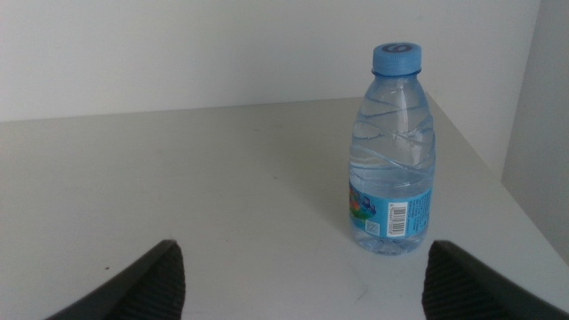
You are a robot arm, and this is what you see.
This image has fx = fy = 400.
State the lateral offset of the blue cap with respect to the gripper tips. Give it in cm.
For the blue cap: 6.6 cm to the right.
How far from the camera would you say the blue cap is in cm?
26.4 cm or so.
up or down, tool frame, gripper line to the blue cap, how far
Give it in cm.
Just 4.2 cm up.
